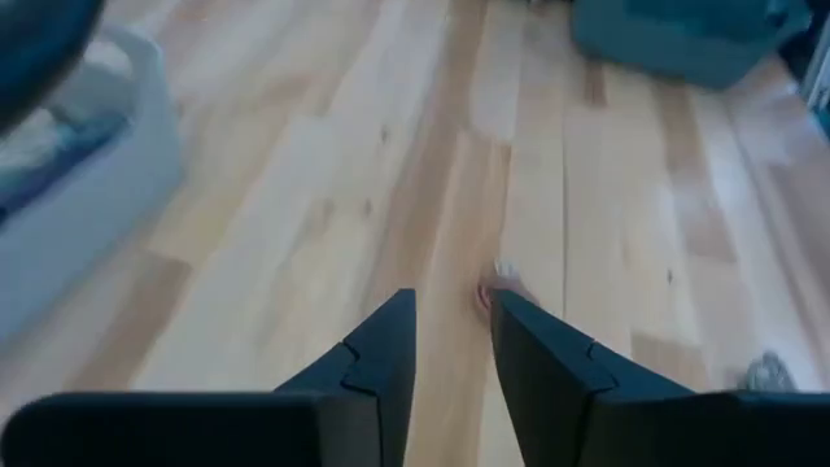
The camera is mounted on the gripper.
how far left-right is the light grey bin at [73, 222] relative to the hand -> Left 7 inches.
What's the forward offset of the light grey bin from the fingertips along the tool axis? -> About 4 inches.
